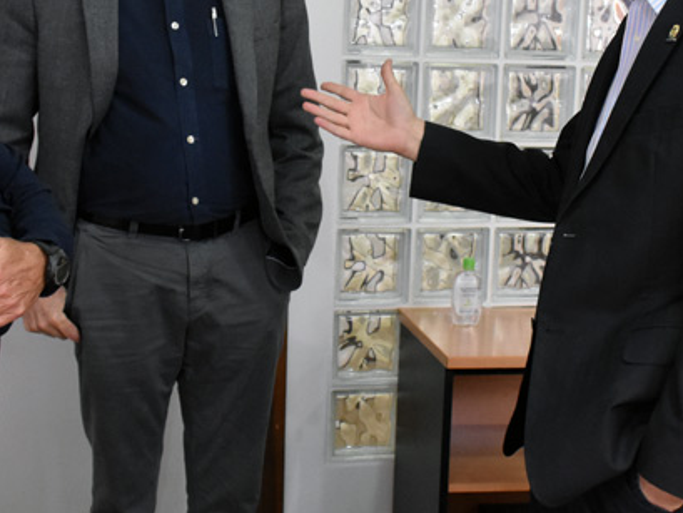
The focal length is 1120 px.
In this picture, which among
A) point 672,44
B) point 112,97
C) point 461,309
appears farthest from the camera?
point 461,309

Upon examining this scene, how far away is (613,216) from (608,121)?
0.45ft

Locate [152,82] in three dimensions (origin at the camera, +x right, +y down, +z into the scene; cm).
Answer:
(-38, -35, 226)

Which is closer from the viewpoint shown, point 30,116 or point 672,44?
point 672,44

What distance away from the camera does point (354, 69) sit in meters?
2.85

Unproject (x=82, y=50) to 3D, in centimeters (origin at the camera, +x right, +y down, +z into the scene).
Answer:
(-52, -42, 227)

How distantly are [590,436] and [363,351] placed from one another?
1.46 meters

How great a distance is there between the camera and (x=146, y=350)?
2.33 meters

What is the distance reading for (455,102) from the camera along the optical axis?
293 centimetres

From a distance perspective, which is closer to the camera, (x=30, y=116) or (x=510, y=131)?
(x=30, y=116)

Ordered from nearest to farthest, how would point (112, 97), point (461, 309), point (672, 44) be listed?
point (672, 44) < point (112, 97) < point (461, 309)

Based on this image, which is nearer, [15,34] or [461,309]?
[15,34]

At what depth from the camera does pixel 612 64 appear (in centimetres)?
174

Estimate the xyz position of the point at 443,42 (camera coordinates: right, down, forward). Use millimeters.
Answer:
(267, -560, 2897)

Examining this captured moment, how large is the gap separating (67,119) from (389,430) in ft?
4.21

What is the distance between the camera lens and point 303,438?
2.98 meters

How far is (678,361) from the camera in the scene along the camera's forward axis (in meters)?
1.47

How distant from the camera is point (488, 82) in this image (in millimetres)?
2941

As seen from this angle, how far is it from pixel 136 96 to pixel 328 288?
2.86 ft

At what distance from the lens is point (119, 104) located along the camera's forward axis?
7.47 ft

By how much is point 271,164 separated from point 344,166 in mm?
571

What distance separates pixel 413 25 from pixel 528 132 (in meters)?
0.42

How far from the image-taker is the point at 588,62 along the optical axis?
9.76 ft
